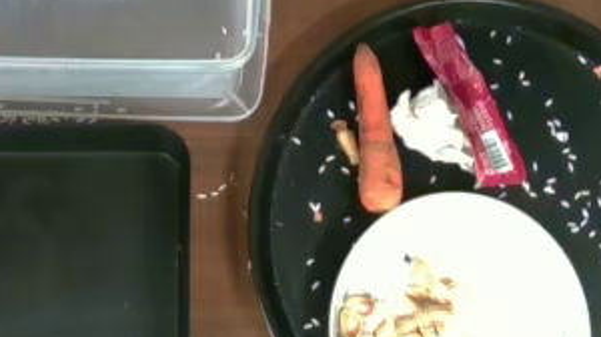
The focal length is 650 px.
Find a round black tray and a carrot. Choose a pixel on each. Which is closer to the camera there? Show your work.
Round black tray: pixel (537, 47), depth ≈ 52.5 cm
Carrot: pixel (381, 163), depth ≈ 45.6 cm
Comparison: 45.6 < 52.5
Closer: carrot
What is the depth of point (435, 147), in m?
0.481
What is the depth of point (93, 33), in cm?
47.5
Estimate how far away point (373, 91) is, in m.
0.475
